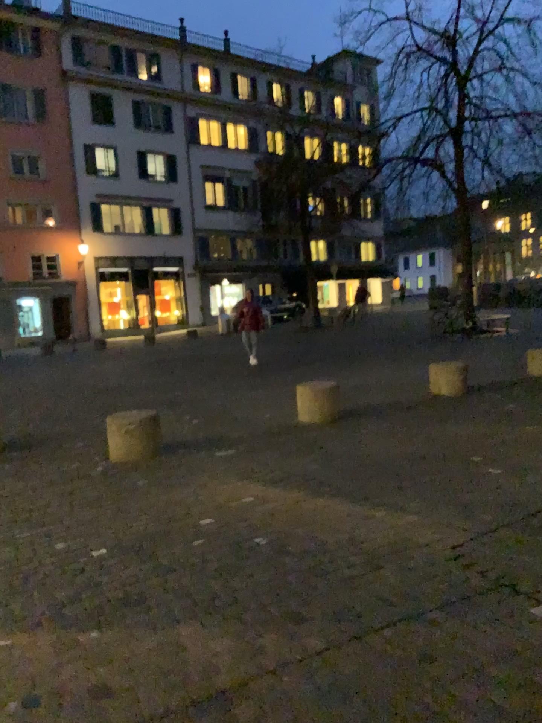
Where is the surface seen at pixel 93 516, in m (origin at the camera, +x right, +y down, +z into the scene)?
(-1.17, 1.08, 3.99)

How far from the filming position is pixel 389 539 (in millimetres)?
3336

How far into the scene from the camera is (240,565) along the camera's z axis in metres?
3.07

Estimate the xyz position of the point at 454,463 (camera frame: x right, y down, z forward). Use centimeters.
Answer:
(147, 87, 478)

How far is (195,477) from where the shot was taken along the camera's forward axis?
4.75m

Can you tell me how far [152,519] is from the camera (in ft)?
12.6

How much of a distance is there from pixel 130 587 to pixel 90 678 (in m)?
0.71

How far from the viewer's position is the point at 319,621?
2.47 meters

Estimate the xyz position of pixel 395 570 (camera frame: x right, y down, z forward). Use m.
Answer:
(0.61, 1.06, 2.94)

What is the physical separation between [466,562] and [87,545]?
210cm

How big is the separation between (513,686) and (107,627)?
1606 millimetres

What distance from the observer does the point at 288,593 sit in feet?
8.98

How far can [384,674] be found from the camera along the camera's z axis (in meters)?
2.09

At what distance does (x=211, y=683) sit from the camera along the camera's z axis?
2.10m

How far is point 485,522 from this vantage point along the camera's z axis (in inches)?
138
